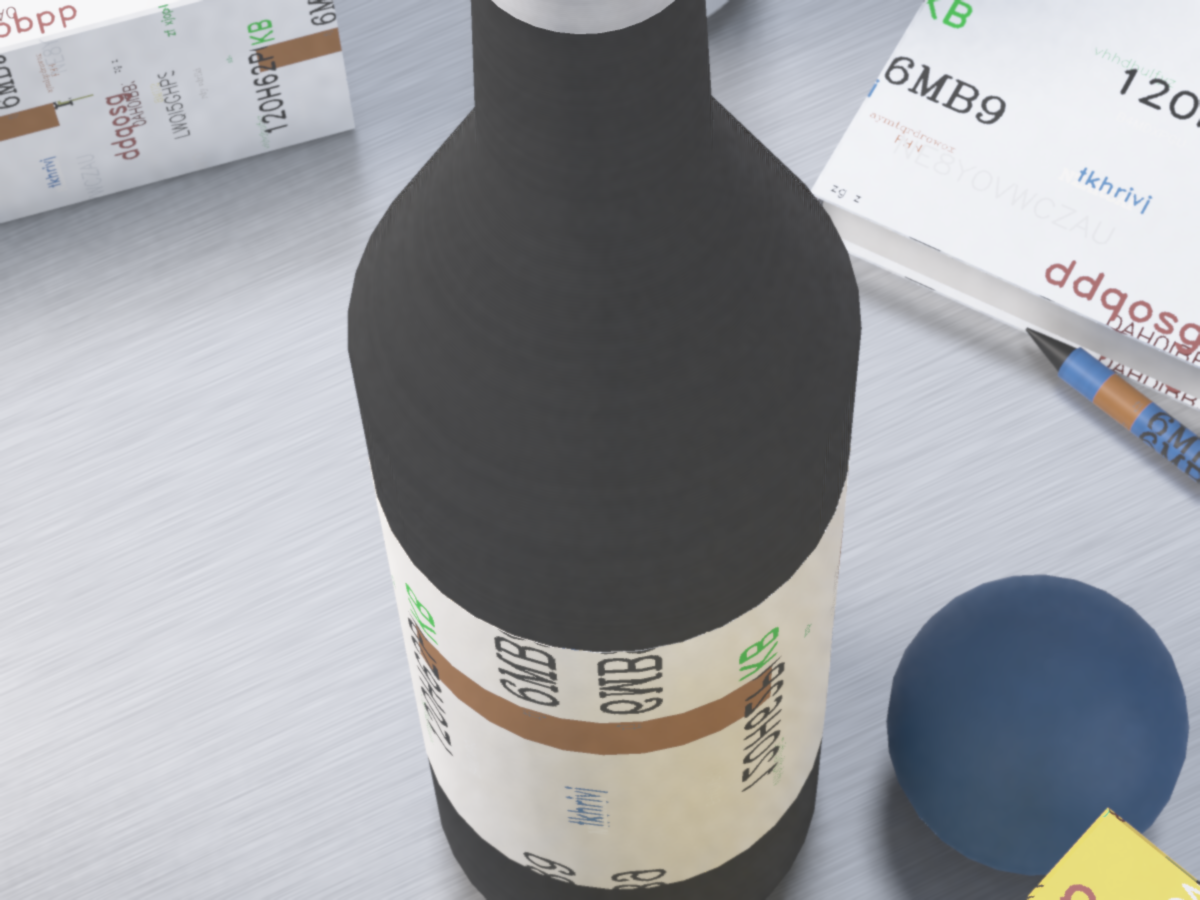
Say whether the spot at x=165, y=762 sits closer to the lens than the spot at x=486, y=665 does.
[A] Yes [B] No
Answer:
B
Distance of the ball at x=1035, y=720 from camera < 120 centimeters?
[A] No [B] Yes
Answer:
B
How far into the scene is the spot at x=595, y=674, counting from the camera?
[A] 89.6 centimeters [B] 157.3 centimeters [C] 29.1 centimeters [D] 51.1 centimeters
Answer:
D
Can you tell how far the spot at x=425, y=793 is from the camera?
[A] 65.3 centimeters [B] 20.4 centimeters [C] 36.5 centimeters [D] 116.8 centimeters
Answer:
A
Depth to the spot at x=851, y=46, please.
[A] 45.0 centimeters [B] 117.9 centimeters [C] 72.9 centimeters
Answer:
C
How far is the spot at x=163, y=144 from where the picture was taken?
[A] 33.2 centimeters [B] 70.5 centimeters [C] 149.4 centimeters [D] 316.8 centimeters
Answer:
B
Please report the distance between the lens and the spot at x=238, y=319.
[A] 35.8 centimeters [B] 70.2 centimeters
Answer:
B
